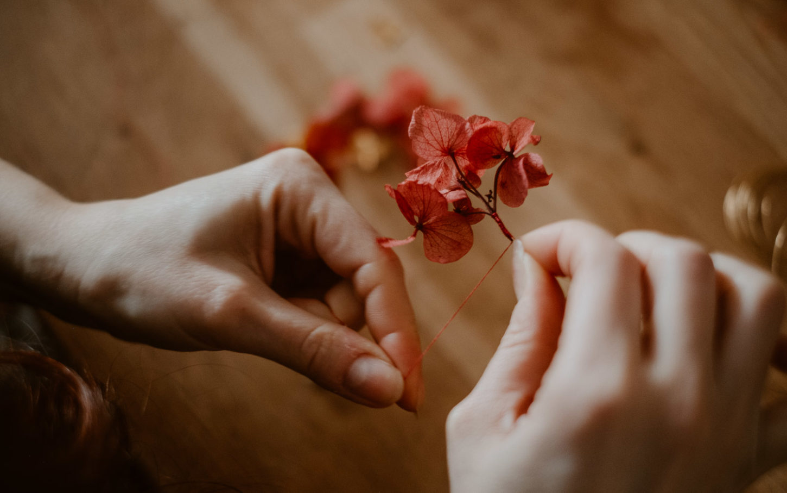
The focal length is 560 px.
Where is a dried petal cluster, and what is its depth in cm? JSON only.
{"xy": [461, 178], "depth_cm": 14.9}
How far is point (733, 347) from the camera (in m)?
0.161
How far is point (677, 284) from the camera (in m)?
0.156
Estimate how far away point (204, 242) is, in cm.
18.3
